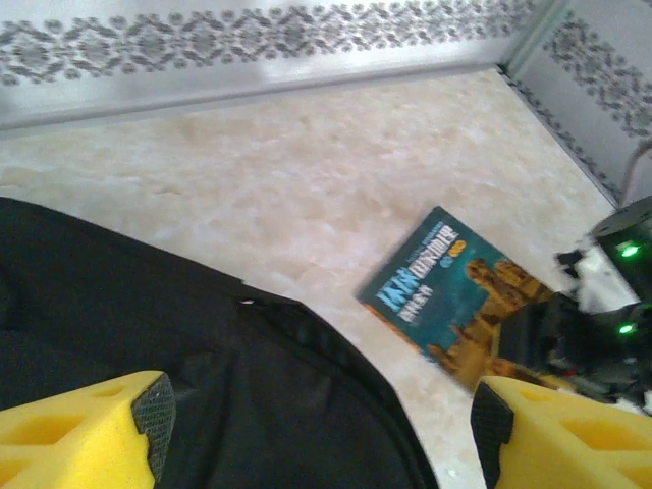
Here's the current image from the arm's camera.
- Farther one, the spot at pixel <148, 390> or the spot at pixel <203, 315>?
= spot at pixel <203, 315>
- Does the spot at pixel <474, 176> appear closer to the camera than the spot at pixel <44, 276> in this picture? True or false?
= false
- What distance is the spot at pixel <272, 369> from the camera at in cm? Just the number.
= 28.7
